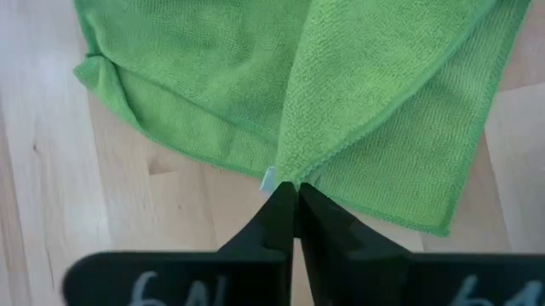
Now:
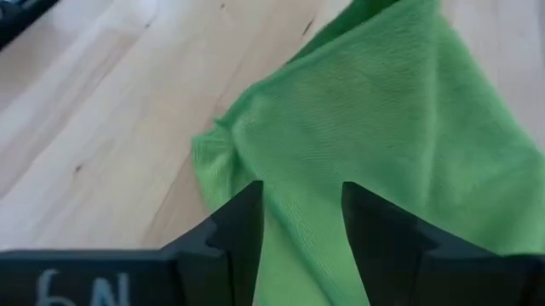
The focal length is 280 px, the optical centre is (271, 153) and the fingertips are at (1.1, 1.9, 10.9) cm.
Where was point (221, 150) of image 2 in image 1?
[97, 66]
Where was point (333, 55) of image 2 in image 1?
out of view
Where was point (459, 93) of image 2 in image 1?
out of view
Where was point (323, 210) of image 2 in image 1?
[190, 60]
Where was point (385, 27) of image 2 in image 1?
out of view
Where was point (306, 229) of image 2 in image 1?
[186, 84]
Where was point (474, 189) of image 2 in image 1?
out of view
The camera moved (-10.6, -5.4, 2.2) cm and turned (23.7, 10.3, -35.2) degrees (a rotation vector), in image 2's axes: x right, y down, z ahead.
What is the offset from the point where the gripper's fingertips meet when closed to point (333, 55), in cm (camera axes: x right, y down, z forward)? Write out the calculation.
Match in image 1: out of view, so can't triangulate
Depth by eye: about 15.6 cm
Right of the camera = (x - centre x) * depth / focal length = (333 - 271) * 15.6 / 280 = 3.5 cm
Down from the camera = (y - centre y) * depth / focal length = (55 - 153) * 15.6 / 280 = -5.5 cm
From the fingertips = (right, down, depth) - fingertips = (3.5, -5.5, 15.6) - (1.1, 1.9, 10.9) = (2.4, -7.4, 4.7) cm
Is that point where the fingertips would close? no
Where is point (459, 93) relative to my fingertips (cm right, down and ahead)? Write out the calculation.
Match in image 1: out of view, so can't triangulate
Depth by eye: about 18.1 cm
Right of the camera: about 12.3 cm
Down from the camera: about -4.0 cm
From the fingertips = (right, down, depth) - fingertips = (12.3, -4.0, 18.1) - (1.1, 1.9, 10.9) = (11.2, -5.9, 7.2) cm
Is that point where the fingertips would close? no
